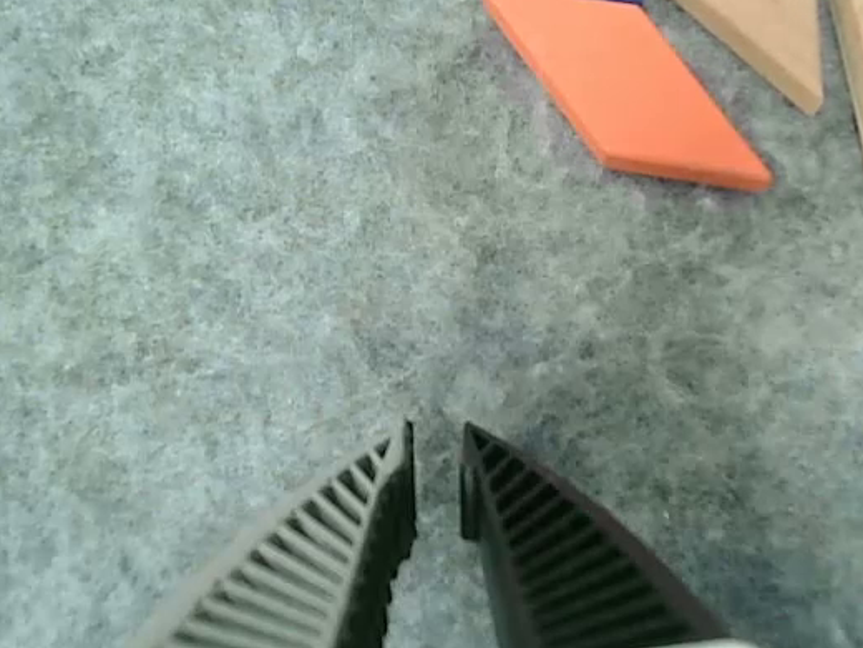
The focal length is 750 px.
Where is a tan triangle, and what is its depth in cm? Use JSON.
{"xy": [762, 20], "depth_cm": 15.9}
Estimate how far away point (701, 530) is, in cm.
13.9
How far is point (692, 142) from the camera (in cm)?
15.1
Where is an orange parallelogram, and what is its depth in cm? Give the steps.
Position in the image: (629, 85)
Edge pixels: (575, 127), (673, 50)
Span in the image = sqrt((673 - 575)^2 + (127 - 50)^2) = 125 px
Physical span ≈ 2.6 cm
Distance from the camera = focal length * physical span / span in the image = 750 * 2.6 / 125 = 15.6 cm
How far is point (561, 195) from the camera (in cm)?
15.6
